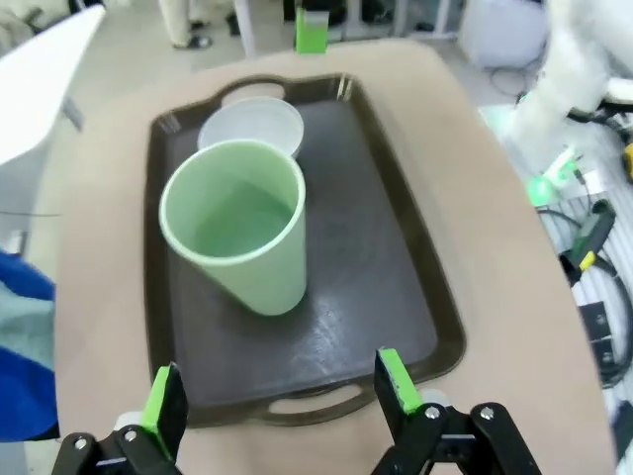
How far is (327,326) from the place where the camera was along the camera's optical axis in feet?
1.086

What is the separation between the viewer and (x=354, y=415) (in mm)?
297

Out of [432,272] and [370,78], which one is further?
[370,78]

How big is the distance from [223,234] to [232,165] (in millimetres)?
71

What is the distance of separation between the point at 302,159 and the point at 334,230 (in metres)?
0.103

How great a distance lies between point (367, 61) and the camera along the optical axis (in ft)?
1.657

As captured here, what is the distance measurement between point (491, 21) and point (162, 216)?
204.4cm

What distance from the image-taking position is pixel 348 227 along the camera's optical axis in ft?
1.234

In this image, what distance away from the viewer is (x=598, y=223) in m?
0.466

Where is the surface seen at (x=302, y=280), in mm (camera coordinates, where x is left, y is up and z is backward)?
(6, -30, -304)

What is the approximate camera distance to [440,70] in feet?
1.617

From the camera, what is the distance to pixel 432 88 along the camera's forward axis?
1.550ft

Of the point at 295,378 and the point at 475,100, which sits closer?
the point at 295,378

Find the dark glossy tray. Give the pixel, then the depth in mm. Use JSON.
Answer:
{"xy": [376, 228], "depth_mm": 373}

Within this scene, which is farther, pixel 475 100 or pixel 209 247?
pixel 475 100

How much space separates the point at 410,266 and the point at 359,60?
347mm

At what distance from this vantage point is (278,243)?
0.193m

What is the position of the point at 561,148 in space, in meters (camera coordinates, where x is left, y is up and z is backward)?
(-0.424, 0.162, -0.482)
